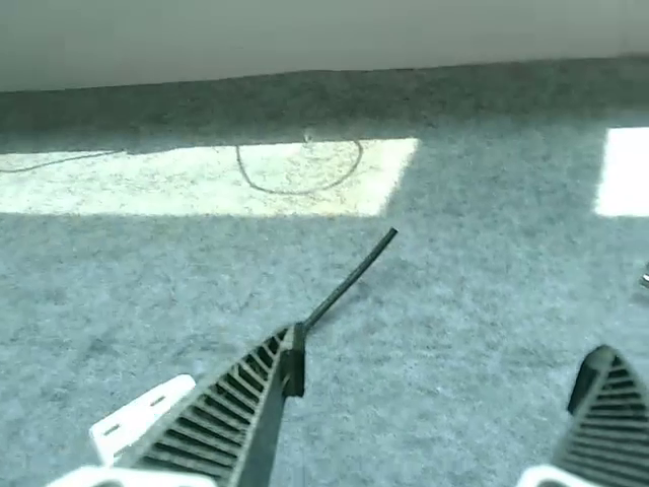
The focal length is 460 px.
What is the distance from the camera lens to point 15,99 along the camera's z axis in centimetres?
41.5

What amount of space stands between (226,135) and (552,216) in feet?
0.79

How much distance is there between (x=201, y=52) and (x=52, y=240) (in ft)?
0.78

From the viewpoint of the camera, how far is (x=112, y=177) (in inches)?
13.07

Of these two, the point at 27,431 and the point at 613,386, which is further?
the point at 27,431

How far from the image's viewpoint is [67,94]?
16.31 inches

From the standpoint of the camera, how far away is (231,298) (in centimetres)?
25.8

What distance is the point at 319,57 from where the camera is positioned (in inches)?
16.98

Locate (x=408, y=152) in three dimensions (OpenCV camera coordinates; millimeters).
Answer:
(52, -67, 332)

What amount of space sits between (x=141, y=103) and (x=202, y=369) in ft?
0.87

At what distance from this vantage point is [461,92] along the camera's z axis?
378 millimetres

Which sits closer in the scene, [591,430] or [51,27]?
[591,430]

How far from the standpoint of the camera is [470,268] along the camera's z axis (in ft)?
0.87

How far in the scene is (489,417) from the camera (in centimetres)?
21.1

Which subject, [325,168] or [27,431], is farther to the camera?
[325,168]

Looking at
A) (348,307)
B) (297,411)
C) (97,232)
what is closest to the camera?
(297,411)

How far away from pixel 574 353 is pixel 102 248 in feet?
0.91

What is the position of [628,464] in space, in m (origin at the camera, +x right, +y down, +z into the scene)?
(0.051, 0.038, 0.080)

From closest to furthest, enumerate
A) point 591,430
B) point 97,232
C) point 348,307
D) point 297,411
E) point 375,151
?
point 591,430 < point 297,411 < point 348,307 < point 97,232 < point 375,151

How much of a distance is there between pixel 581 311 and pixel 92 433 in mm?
249

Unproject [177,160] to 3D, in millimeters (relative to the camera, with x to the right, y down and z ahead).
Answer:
(-118, -62, 340)

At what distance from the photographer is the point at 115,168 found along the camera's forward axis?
337 millimetres

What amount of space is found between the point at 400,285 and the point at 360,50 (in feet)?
0.86
